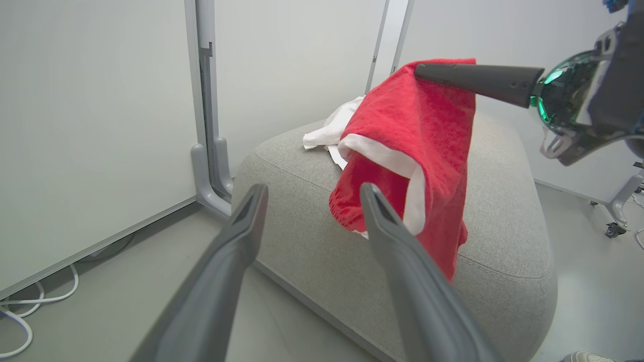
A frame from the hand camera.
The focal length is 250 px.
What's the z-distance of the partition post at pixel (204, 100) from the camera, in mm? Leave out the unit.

666

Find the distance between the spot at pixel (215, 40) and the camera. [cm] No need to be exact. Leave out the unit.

62

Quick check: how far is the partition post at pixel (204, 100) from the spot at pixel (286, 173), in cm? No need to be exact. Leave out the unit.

40

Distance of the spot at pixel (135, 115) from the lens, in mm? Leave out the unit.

525

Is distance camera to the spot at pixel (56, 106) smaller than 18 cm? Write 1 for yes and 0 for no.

0

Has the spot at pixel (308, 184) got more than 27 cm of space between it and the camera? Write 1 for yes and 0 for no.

1

